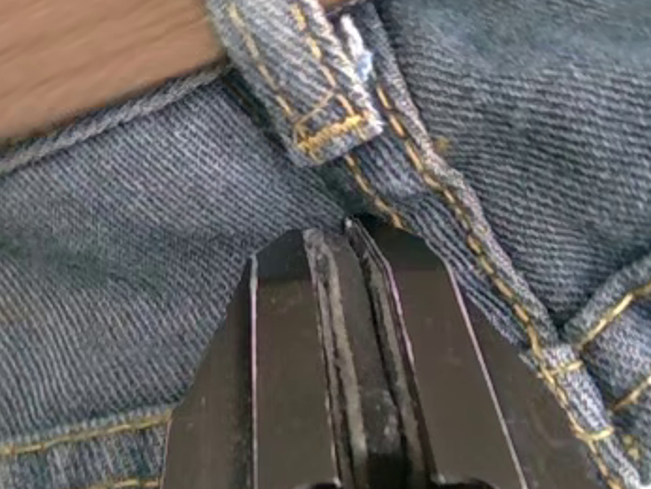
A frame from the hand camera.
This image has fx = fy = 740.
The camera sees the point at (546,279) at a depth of 3.7 inches.
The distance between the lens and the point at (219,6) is 3.7 inches.
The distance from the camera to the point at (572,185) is 3.6 inches.
